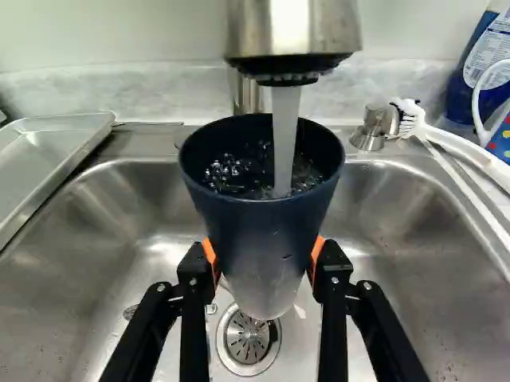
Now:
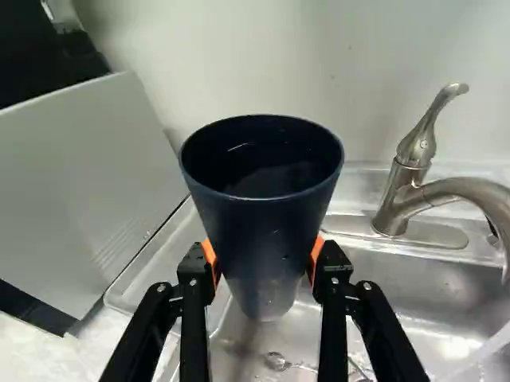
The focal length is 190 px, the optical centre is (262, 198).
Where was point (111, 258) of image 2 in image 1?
out of view
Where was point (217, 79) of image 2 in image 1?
out of view
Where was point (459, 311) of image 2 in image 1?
[331, 222]
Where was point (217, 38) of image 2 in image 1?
out of view
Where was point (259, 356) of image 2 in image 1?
[119, 311]
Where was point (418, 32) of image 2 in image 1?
out of view
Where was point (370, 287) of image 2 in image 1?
on the gripper
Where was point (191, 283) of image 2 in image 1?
on the gripper
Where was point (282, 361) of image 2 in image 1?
hidden
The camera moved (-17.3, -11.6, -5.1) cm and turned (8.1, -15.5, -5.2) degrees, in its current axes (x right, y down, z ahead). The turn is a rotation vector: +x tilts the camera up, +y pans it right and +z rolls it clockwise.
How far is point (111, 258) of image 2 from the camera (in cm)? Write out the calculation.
In image 1: out of view, so can't triangulate
Depth ≈ 34.2 cm
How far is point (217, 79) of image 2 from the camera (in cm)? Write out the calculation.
In image 1: out of view, so can't triangulate
Depth ≈ 38.2 cm
